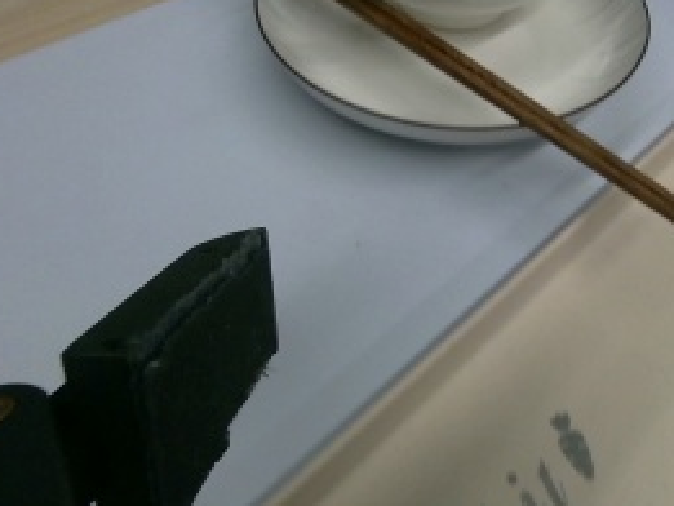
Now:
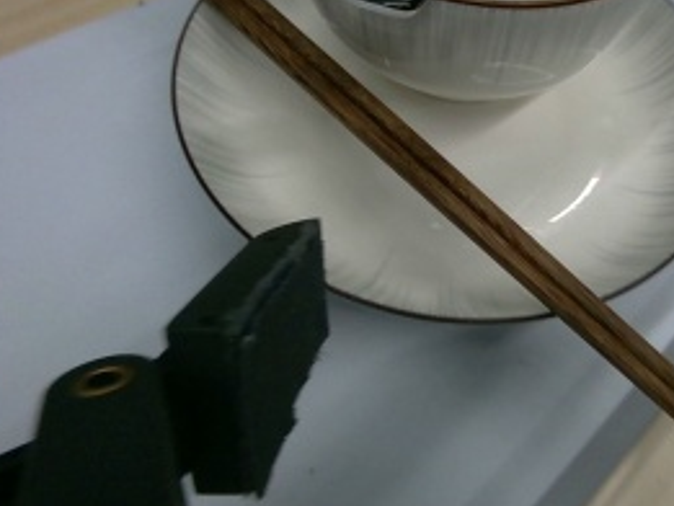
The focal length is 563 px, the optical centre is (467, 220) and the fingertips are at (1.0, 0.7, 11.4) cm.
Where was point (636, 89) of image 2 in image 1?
[586, 20]
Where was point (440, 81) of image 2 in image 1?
out of view
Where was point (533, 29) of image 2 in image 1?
out of view
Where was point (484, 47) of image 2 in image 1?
out of view
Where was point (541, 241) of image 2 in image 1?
[510, 83]
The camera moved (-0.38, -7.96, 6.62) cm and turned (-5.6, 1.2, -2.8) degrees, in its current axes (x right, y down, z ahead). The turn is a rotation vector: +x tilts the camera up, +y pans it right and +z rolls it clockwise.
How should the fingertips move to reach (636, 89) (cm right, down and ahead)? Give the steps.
Match in image 1: (586, 20)
Lens distortion: small
Corrected for the turn = (586, 20) rotated by (5.6, -1.2, 2.8) degrees = (590, -37)
Parallax in y = -37 − 89 = -126 px
Pixels from centre = -37 − 220 = -257 px
Depth = (focal length × move down − pixels from centre × move ahead) / parallax = (563 × (-7.96) − (-257) × 6.62) / (-126) = (-4481.48 − (-1701.34)) / (-126) = -2780.14 / (-126) = 22.1 cm
Right of the camera = (x − centre x) × depth / focal length = (636 − 467) × 22.1 / 563 = 6.6 cm
Down from the camera = (y − centre y) × depth / focal length = (89 − 220) × 22.1 / 563 = -5.1 cm
Offset = (right, down, depth) − fingertips = (6.6, -5.1, 22.1) − (1.0, 0.7, 11.4) = (5.6, -5.8, 10.7) cm
If I closed now, would that point be between the fingertips? no
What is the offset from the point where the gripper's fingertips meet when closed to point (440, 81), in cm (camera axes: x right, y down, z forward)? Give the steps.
Match in image 1: out of view, so can't triangulate
Estimated depth ≈ 16.4 cm
Right of the camera = (x − centre x) × depth / focal length = (440 − 467) × 16.4 / 563 = -0.8 cm
Down from the camera = (y − centre y) × depth / focal length = (81 − 220) × 16.4 / 563 = -4.0 cm
Offset = (right, down, depth) − fingertips = (-0.8, -4.0, 16.4) − (1.0, 0.7, 11.4) = (-1.8, -4.7, 5.0) cm
If I closed now, would that point be between the fingertips? no
